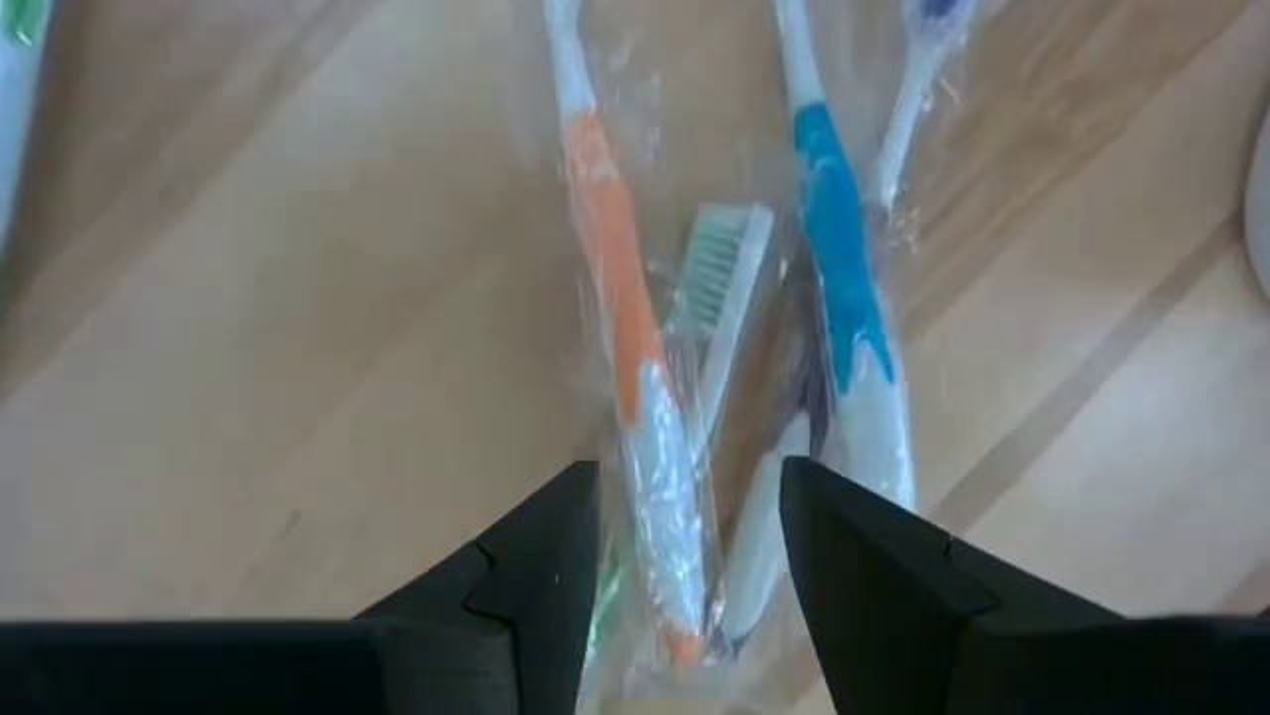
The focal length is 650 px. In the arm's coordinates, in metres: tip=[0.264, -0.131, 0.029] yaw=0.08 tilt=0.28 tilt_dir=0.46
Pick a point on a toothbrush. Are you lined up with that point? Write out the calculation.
Toothbrush: at (659, 475)
Where the gripper would land: (647, 415)
Error right in the image ≈ 0.003 m
Error up in the image ≈ -0.015 m
Image right, in the arm's axes = (cos(yaw), sin(yaw)) = (cos(0.08), sin(0.08)) = (0.997, 0.080)
Image up, in the arm's axes = (-sin(yaw), cos(yaw)) = (-0.080, 0.997)
Move = error right × image right + error up × image up = 0.003 × (0.997, 0.080) + (-0.015) × (-0.080, 0.997) = (0.004, -0.015) m
New position = tip + move = (0.264, -0.131) + (0.004, -0.015) = (0.268, -0.146) m
Length of the move = √(0.004² + (-0.015)²) = 0.016 m
Lined up (within 0.02 m)? 0.016 < 0.02, so yes
